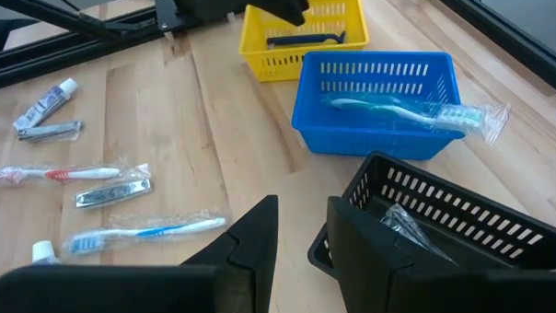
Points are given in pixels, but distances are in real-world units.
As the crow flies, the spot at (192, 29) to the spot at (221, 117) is twenty-one centimetres.
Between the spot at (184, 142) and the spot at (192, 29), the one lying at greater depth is the spot at (192, 29).
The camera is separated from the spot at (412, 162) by thirty-one centimetres.
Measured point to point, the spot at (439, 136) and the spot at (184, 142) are twenty-seven centimetres apart.
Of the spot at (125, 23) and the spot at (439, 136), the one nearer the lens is the spot at (439, 136).
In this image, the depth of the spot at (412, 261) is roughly six centimetres.
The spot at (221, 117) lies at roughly thirty-eight centimetres from the camera.
